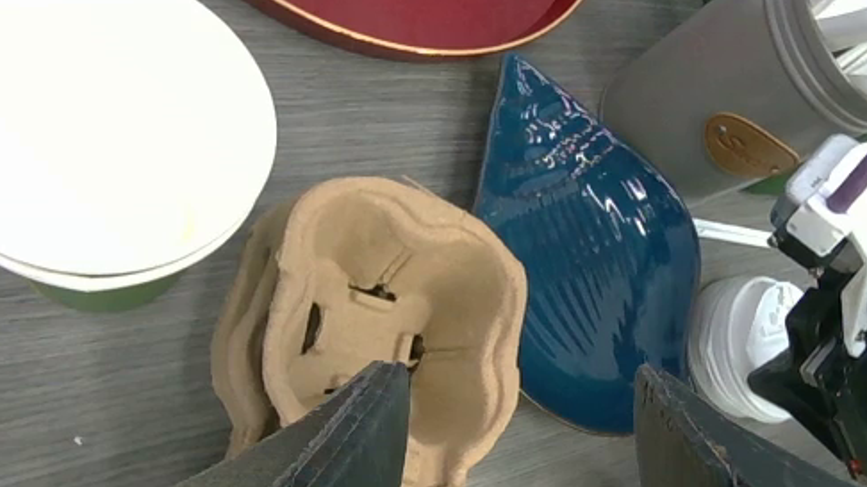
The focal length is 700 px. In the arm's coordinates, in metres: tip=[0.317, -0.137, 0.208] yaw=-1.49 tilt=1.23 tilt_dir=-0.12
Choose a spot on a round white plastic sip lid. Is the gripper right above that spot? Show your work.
Round white plastic sip lid: pixel (118, 115)
Spot straight below the gripper: (306, 446)
Gap right in the image ≈ -0.085 m
Gap up in the image ≈ 0.071 m
Image right, in the arm's axes = (cos(yaw), sin(yaw)) = (cos(-1.49), sin(-1.49)) = (0.081, -0.997)
Image up, in the arm's axes = (-sin(yaw), cos(yaw)) = (0.997, 0.081)
Move = gap right × image right + gap up × image up = -0.085 × (0.081, -0.997) + 0.071 × (0.997, 0.081) = (0.064, 0.090) m
New position = tip + move = (0.317, -0.137) + (0.064, 0.090) = (0.381, -0.047) m
Distance to move = √(0.064² + 0.090²) = 0.110 m
Lined up (within 0.02 m)? 0.110 ≥ 0.02, so no
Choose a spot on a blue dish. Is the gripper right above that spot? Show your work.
Blue dish: pixel (598, 231)
Spot straight below the gripper: (306, 446)
Gap right in the image ≈ 0.145 m
Gap up in the image ≈ 0.124 m
Image right, in the arm's axes = (cos(yaw), sin(yaw)) = (cos(-1.49), sin(-1.49)) = (0.081, -0.997)
Image up, in the arm's axes = (-sin(yaw), cos(yaw)) = (0.997, 0.081)
Move = gap right × image right + gap up × image up = 0.145 × (0.081, -0.997) + 0.124 × (0.997, 0.081) = (0.135, -0.135) m
New position = tip + move = (0.317, -0.137) + (0.135, -0.135) = (0.452, -0.272) m
Distance to move = √(0.135² + (-0.135)²) = 0.191 m
Lined up (within 0.02 m)? 0.191 ≥ 0.02, so no
